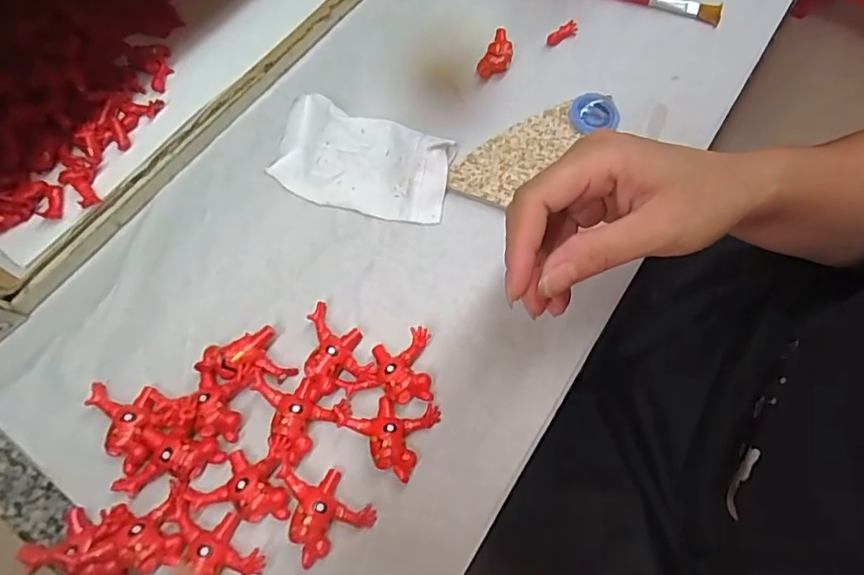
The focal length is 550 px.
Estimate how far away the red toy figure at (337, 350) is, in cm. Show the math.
Opposite edges: (323, 302), (319, 398)
Physical size ~ 4.9 cm
Apparent size = sqrt((323 - 319)**2 + (398 - 302)**2) = 96 px
Distance from the camera = focal length * physical size / apparent size = 550 * 4.9 / 96 = 28.1 cm
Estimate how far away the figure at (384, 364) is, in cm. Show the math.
Opposite edges: (345, 384), (431, 383)
Physical size ~ 4.3 cm
Apparent size = sqrt((431 - 345)**2 + (384 - 383)**2) = 86 px
Distance from the camera = focal length * physical size / apparent size = 550 * 4.3 / 86 = 27.5 cm
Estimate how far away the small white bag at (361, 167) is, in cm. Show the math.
Opposite edges: (282, 136), (445, 194)
Physical size ~ 10.0 cm
Apparent size = sqrt((445 - 282)**2 + (194 - 136)**2) = 173 px
Distance from the camera = focal length * physical size / apparent size = 550 * 10.0 / 173 = 31.8 cm
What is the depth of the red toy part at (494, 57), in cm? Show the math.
Opposite edges: (506, 30), (479, 77)
Physical size ~ 3.5 cm
Apparent size = sqrt((506 - 479)**2 + (77 - 30)**2) = 54 px
Distance from the camera = focal length * physical size / apparent size = 550 * 3.5 / 54 = 35.6 cm
